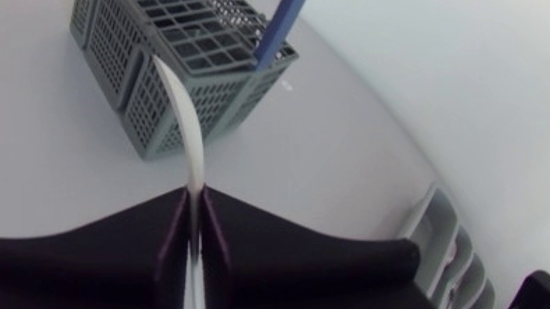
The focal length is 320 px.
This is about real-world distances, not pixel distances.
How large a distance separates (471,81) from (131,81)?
64.7 centimetres

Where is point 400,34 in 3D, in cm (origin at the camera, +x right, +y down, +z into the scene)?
(28.7, -24.6, 62.2)

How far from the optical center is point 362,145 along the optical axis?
532mm

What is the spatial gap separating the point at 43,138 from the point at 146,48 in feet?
0.42

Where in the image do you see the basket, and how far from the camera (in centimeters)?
(183, 35), 22.3 centimeters

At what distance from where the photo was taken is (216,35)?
0.782ft

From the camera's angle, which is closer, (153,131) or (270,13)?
(153,131)

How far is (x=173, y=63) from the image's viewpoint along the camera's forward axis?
0.677ft

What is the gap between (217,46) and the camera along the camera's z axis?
231 millimetres

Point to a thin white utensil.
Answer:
[181, 114]

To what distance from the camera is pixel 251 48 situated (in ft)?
0.85

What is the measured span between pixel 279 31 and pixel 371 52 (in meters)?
0.51

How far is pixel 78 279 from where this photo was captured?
38mm

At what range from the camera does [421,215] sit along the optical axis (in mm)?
416

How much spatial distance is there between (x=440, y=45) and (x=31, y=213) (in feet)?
2.38

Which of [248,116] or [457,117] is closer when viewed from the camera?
[248,116]

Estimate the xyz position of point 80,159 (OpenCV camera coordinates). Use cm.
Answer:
(-17.0, 0.9, 24.2)

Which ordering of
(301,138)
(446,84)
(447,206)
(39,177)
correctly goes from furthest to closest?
(446,84) → (447,206) → (301,138) → (39,177)

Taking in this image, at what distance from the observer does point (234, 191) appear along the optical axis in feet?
1.08
